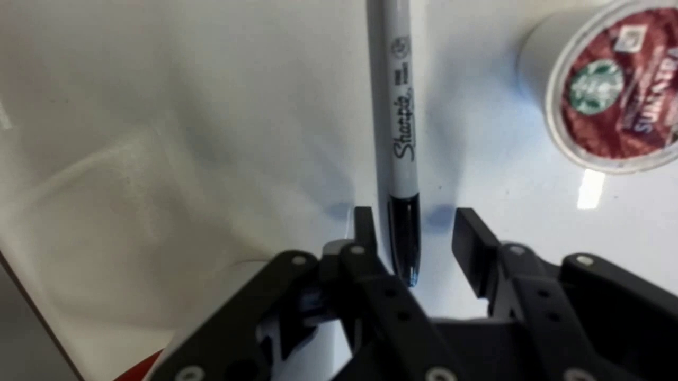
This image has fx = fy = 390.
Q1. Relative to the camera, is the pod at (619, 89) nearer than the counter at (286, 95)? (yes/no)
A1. Yes.

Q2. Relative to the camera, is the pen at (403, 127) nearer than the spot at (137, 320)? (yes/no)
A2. Yes.

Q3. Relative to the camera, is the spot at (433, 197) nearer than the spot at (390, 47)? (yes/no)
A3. No.

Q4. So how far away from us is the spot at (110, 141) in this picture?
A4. 172 millimeters.

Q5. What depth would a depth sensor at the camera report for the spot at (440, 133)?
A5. 159 millimeters.

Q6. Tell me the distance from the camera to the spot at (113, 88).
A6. 161 millimeters.

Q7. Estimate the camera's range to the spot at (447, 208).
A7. 175 millimeters.

